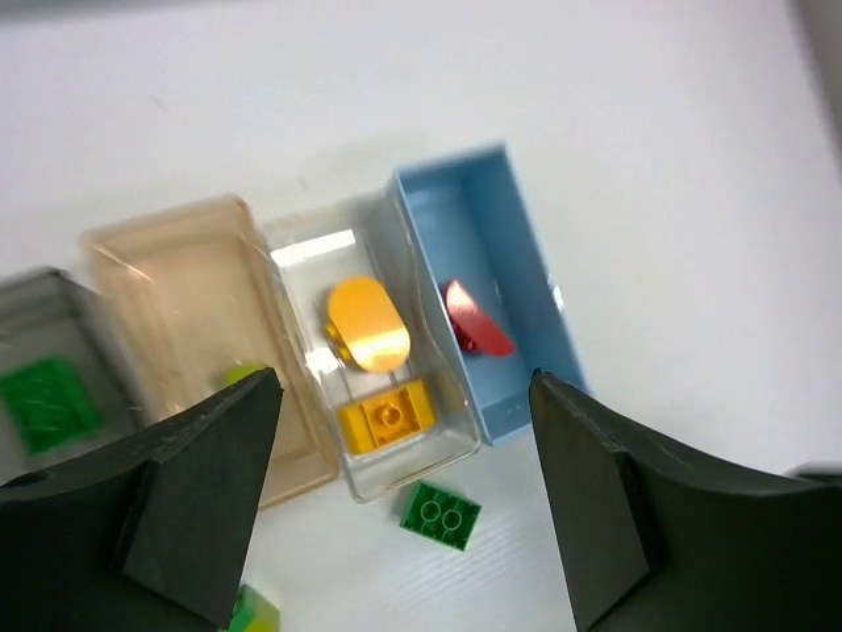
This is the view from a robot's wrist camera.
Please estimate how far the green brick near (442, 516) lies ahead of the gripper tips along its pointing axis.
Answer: 33 mm
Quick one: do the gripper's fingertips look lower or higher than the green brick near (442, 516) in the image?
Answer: Higher
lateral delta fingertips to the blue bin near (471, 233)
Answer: Right: 41 mm
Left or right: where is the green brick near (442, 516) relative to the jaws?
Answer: Right
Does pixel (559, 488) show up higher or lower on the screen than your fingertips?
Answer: Lower
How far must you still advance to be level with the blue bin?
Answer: 200 mm
